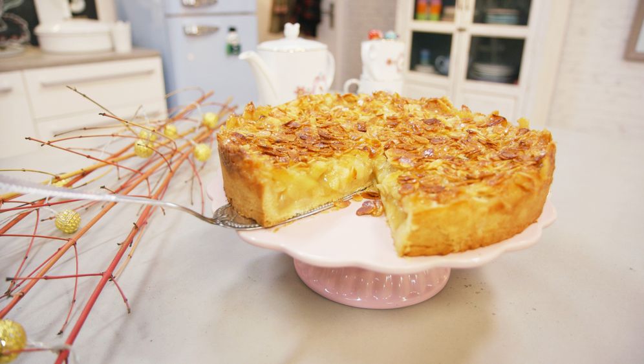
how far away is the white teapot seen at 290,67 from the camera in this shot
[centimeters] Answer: Close to 107.1 centimeters.
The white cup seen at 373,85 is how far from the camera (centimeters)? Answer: About 117.9 centimeters.
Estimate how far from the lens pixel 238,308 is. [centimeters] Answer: It's about 66.2 centimeters away.
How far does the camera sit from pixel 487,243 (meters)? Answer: About 0.628 meters.
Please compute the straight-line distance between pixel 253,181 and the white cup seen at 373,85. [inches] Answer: approx 23.4 inches
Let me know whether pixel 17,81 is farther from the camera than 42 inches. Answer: Yes
